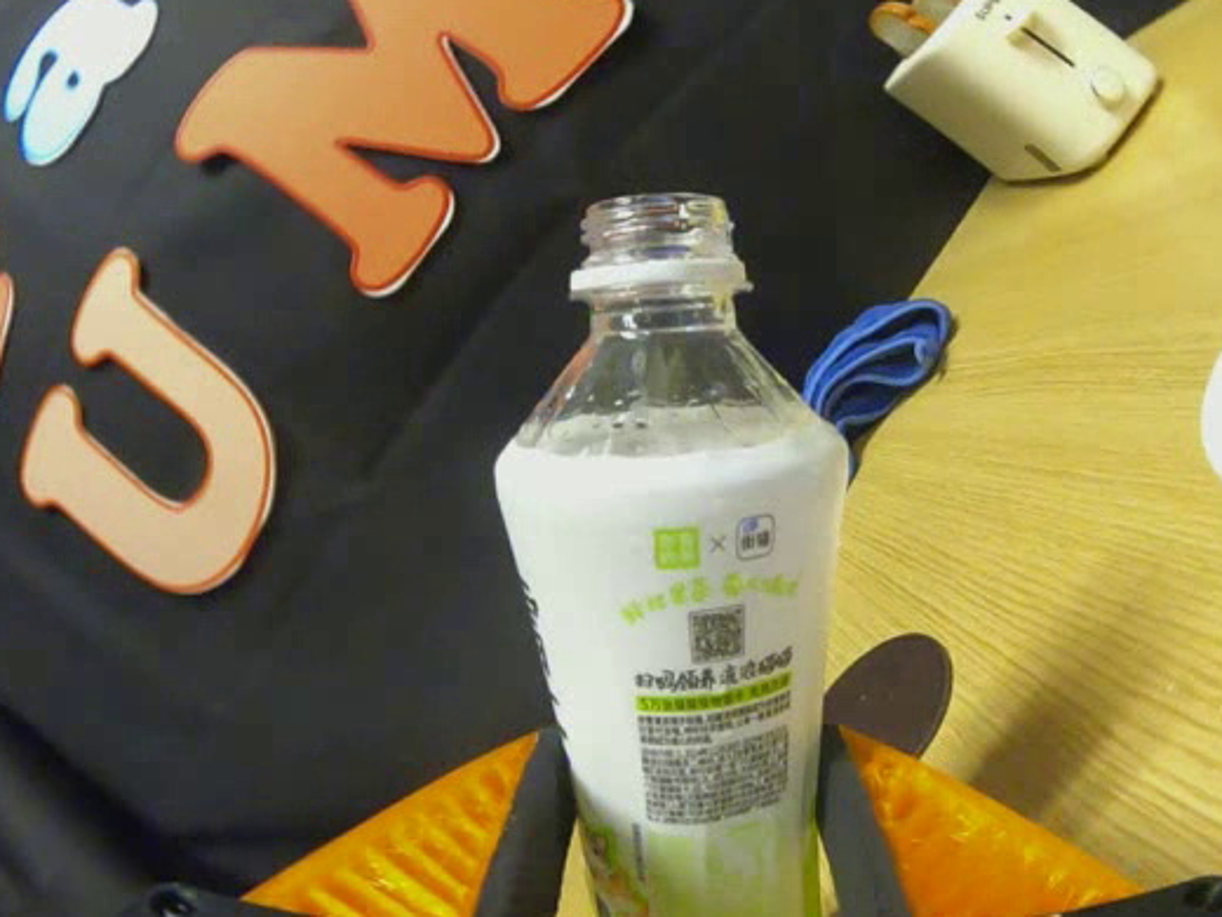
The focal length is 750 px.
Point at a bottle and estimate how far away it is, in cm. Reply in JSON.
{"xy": [670, 466], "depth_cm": 9.9}
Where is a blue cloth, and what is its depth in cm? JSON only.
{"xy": [880, 360], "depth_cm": 51.2}
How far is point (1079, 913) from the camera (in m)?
0.07
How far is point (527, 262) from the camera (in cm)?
57.4
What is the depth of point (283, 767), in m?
0.62
